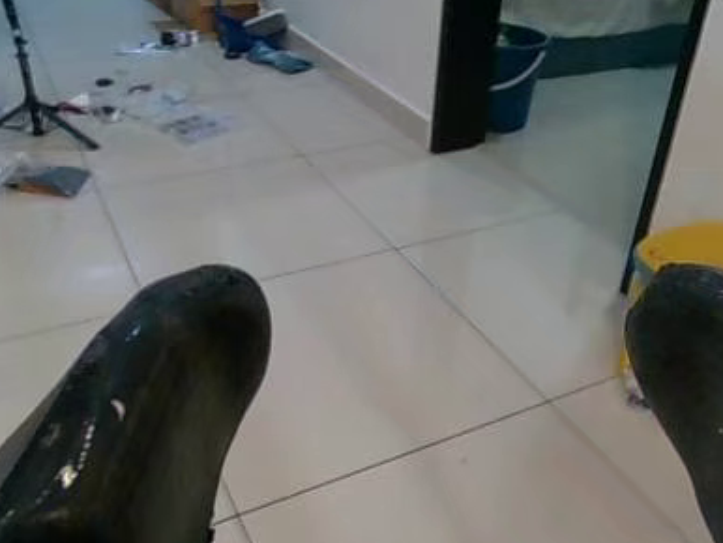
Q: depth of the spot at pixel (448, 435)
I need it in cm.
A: Approximately 118.5 cm.
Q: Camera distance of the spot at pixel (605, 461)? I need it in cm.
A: Approximately 114.9 cm.
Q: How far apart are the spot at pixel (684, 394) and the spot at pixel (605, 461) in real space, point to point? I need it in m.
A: Approximately 1.142 m.
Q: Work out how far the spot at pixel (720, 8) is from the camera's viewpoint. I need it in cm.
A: Approximately 119.4 cm.
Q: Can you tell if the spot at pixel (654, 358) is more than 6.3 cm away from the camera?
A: Yes.
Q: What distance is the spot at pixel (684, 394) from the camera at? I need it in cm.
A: Approximately 9.2 cm.
